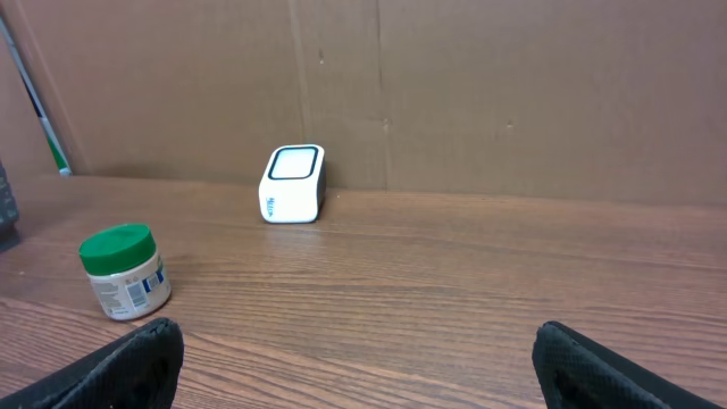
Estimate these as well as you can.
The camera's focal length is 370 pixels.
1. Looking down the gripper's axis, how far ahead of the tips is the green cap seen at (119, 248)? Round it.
24 centimeters
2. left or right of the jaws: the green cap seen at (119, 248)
Left
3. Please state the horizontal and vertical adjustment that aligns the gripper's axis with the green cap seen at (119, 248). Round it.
Left: 24 centimeters, down: 12 centimeters
